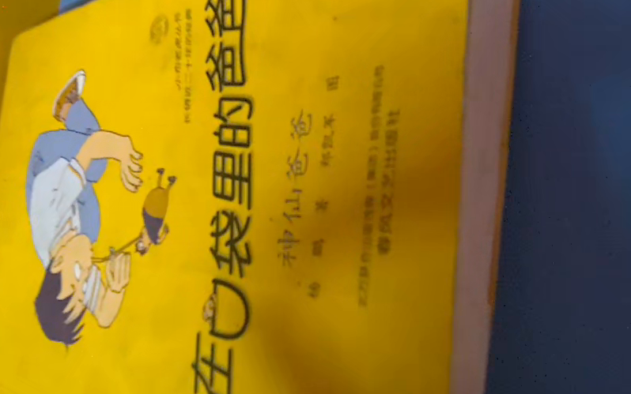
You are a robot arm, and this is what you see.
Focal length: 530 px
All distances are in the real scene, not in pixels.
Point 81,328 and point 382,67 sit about 12.1cm from each other.
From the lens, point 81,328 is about 16.4cm away.
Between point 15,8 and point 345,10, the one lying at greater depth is point 15,8.
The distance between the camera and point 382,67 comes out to 10.3cm.
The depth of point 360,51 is 10.6cm.
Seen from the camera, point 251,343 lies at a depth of 11.7cm.
